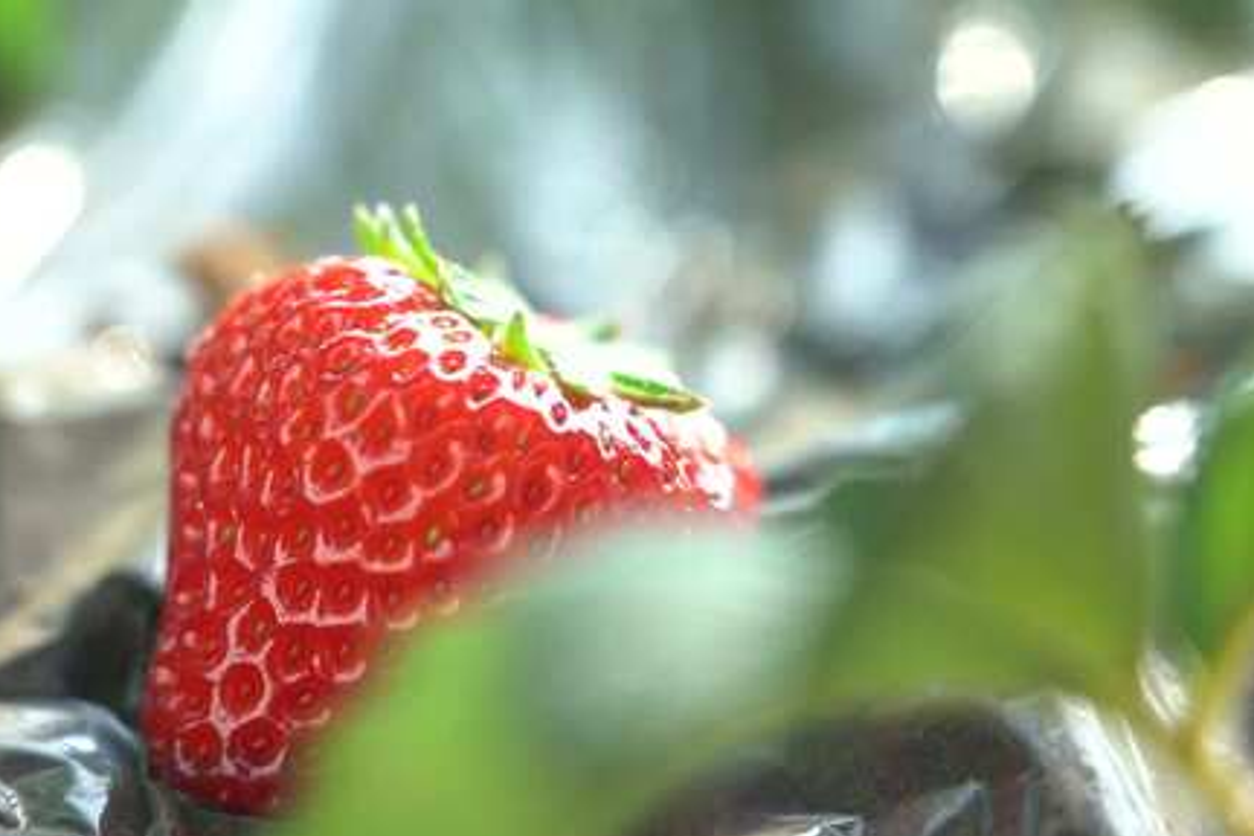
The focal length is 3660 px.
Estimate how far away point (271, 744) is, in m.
0.234
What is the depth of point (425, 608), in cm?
22.8
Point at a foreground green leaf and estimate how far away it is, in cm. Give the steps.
Location: (1020, 494)
Opposite edges: (956, 686), (1107, 222)
Apparent size = √((1107 − 956)² + (686 − 222)²) = 488 px
True size ≈ 2.3 cm
Distance = focal length × true size / apparent size = 3660 × 2.3 / 488 = 17.2 cm
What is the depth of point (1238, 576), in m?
0.190
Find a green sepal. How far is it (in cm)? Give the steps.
Location: (521, 320)
Opposite edges: (355, 222), (698, 407)
Apparent size = √((698 − 355)² + (407 − 222)²) = 390 px
True size ≈ 2.6 cm
Distance = focal length × true size / apparent size = 3660 × 2.6 / 390 = 24.4 cm
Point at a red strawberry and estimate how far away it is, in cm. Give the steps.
Location: (381, 483)
Opposite edges: (143, 715), (590, 332)
Apparent size = √((590 − 143)² + (715 − 332)²) = 589 px
True size ≈ 3.8 cm
Distance = focal length × true size / apparent size = 3660 × 3.8 / 589 = 23.6 cm
